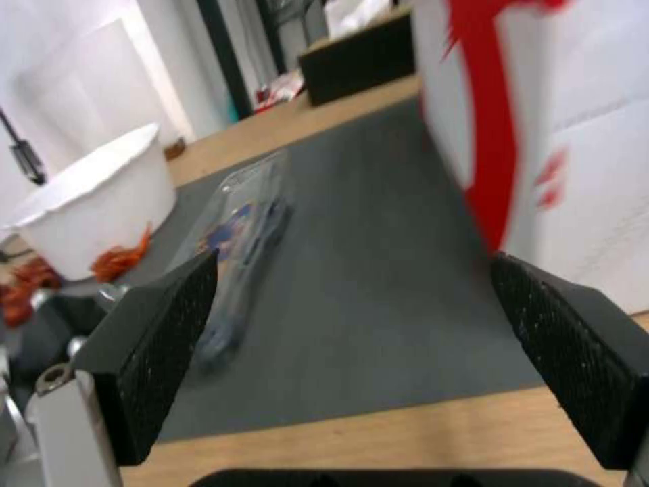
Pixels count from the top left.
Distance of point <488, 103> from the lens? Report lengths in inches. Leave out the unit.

6.7

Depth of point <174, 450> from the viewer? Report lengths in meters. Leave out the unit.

0.231

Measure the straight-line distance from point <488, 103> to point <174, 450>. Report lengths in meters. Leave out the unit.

0.263

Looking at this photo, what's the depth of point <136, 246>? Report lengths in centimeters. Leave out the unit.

46.4

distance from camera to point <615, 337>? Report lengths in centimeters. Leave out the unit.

7.3

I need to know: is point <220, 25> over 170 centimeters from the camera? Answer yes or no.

No

